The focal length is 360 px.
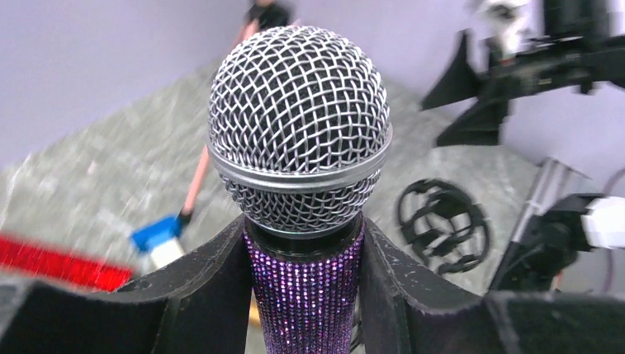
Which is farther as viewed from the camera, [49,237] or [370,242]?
[49,237]

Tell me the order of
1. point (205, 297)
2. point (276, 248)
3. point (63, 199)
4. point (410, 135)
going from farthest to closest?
point (410, 135) > point (63, 199) > point (276, 248) > point (205, 297)

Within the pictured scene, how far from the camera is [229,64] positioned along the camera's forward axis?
8.6 cm

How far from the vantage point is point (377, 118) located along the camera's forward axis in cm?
8.6

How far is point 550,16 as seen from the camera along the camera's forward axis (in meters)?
0.413

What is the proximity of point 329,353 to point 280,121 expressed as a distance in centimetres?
10.6

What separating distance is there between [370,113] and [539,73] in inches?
17.15

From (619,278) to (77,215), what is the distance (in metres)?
0.890

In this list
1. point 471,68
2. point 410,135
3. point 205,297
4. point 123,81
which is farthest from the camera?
point 410,135

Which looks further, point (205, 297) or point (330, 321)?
point (330, 321)

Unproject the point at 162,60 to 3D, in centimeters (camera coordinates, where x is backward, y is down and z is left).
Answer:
(-70.1, -22.6, 29.1)

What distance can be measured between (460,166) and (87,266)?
65.4 cm

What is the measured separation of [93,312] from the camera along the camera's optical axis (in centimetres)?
4.4

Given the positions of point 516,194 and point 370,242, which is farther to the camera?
point 516,194

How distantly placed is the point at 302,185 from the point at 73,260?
0.516 m

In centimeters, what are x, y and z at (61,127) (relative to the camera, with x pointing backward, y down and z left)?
(-61.0, -8.3, 42.2)

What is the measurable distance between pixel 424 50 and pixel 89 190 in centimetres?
71.5

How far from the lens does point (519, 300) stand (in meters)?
0.033

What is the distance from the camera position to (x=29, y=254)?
18.71 inches

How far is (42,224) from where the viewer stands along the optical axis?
518mm

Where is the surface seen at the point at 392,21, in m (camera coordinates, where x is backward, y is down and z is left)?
(-0.805, -0.354, -0.183)

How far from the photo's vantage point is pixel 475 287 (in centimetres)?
55.0

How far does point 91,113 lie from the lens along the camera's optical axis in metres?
0.639
